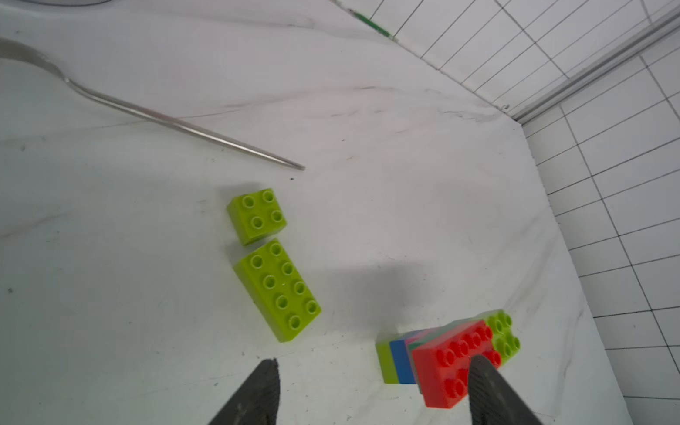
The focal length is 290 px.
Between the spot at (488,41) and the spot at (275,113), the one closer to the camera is the spot at (275,113).
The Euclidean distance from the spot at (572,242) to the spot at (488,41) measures 18.3 inches.
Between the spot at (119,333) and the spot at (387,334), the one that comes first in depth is the spot at (119,333).
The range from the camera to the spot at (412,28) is 20.0 inches.
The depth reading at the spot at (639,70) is 22.0 inches.
